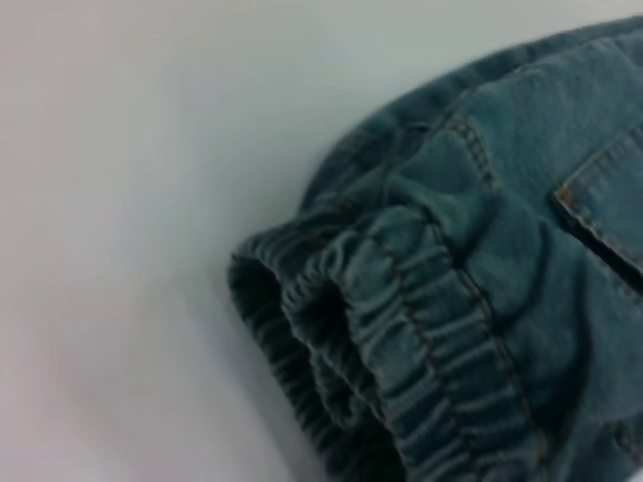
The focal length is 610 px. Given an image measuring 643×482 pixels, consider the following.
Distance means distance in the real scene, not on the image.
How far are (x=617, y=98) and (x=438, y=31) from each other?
0.110m

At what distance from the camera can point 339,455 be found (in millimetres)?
198

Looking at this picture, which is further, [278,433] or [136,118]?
[136,118]

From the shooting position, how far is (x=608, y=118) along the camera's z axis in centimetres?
26.9

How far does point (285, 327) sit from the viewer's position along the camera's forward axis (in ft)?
0.697

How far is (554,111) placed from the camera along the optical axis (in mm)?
248

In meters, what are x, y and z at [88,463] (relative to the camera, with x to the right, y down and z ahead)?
(-0.068, 0.067, 0.188)

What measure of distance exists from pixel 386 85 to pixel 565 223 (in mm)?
122

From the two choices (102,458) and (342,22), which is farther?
(342,22)

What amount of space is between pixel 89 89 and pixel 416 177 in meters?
0.149

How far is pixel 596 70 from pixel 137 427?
0.241 m

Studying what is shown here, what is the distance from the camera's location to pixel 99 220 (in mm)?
230

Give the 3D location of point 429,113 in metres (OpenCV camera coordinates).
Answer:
(0.054, -0.062, 0.290)

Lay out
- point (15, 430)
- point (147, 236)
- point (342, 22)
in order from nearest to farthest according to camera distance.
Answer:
point (15, 430)
point (147, 236)
point (342, 22)

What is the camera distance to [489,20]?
14.40 inches

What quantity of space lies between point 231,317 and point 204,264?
0.93 inches

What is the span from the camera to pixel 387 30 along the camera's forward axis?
0.334 metres

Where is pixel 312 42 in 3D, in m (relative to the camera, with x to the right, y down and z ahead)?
(-0.001, -0.103, 0.313)

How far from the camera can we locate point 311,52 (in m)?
0.309

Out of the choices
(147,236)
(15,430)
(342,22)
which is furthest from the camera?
(342,22)

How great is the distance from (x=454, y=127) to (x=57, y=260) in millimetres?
146

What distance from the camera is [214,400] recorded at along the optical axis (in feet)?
0.681
